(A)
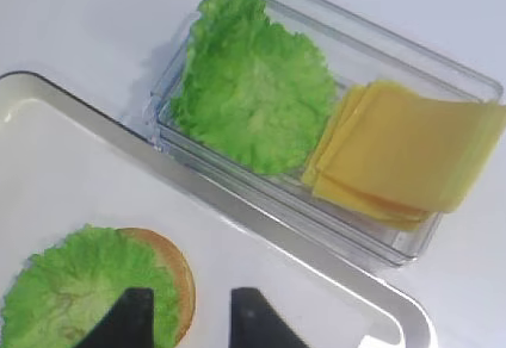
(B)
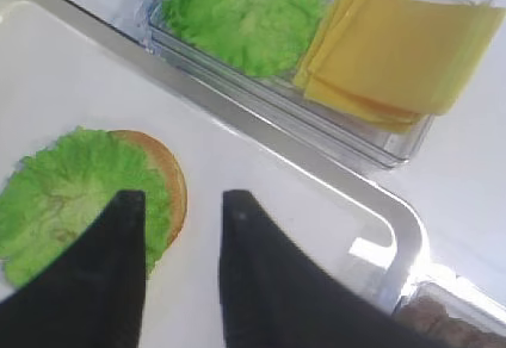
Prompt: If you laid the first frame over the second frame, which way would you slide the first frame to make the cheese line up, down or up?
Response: Up.

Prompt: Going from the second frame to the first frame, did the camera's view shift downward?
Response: No.

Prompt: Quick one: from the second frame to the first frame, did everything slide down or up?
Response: Down.

